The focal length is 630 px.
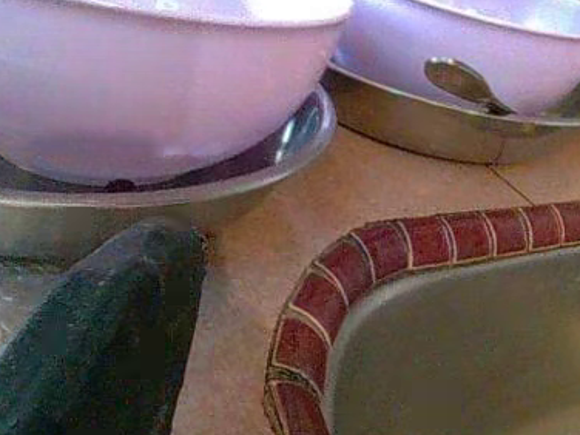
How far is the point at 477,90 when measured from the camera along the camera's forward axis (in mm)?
226

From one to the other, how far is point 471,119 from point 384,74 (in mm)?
39

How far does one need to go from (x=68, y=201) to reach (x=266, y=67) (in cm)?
5.3

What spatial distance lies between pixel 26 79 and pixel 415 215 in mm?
134

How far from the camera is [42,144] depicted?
0.150 meters

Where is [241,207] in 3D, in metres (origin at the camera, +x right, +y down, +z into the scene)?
(-0.012, -0.003, 0.159)

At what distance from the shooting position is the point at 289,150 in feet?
0.598

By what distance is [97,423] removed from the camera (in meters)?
0.065

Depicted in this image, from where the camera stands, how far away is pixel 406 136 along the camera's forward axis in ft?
0.815

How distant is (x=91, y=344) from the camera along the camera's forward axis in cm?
6.6

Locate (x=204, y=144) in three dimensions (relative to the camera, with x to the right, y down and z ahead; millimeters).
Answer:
(-21, -19, 158)

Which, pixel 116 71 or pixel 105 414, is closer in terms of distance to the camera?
pixel 105 414

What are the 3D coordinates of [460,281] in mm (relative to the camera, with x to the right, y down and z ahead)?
(61, 23, 217)

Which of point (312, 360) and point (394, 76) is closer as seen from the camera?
point (312, 360)

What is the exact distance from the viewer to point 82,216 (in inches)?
5.33

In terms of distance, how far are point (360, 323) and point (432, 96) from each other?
10.4cm

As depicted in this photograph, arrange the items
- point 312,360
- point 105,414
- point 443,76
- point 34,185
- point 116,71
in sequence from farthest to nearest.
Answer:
point 443,76 > point 34,185 > point 312,360 > point 116,71 > point 105,414

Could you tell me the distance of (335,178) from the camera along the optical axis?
0.226 meters

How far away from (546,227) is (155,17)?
0.177 meters

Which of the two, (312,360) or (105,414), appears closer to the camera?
(105,414)

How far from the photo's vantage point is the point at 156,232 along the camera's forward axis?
0.088 metres

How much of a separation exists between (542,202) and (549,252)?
22mm

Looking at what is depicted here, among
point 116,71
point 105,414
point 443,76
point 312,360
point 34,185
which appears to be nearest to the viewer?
point 105,414
